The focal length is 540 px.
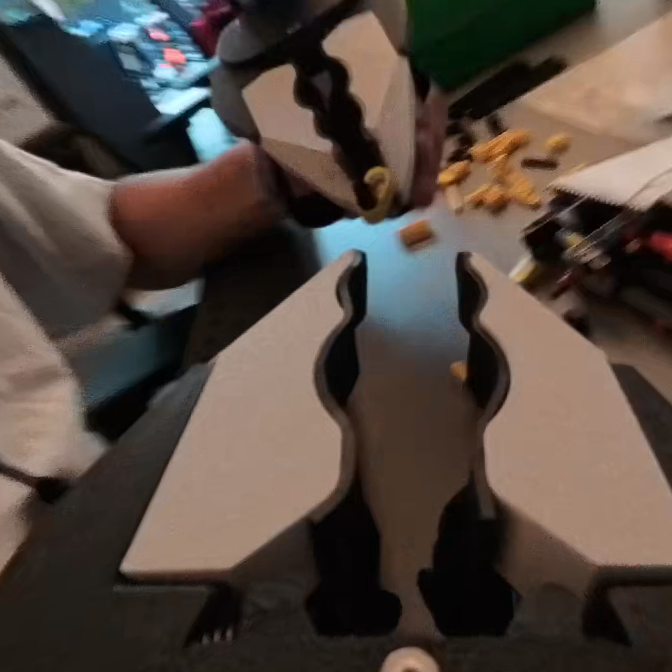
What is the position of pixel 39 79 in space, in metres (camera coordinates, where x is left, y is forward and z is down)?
(0.329, 0.669, -0.300)

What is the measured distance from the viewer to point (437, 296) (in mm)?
313

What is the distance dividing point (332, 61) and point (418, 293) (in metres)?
0.151

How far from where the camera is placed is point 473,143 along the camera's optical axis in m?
0.437

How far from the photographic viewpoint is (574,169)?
33.2 cm

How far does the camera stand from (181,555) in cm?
7.0

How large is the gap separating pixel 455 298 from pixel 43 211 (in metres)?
0.290

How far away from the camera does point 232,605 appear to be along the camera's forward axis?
68mm

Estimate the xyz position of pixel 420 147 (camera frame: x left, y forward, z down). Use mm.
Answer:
(-37, 218, -80)

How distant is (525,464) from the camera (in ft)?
0.240

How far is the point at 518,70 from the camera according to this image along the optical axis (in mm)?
490

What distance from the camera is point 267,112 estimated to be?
0.208 meters

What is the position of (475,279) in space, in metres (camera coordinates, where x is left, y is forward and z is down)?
(-0.032, 0.116, -0.013)

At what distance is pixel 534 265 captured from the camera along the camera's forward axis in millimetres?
275
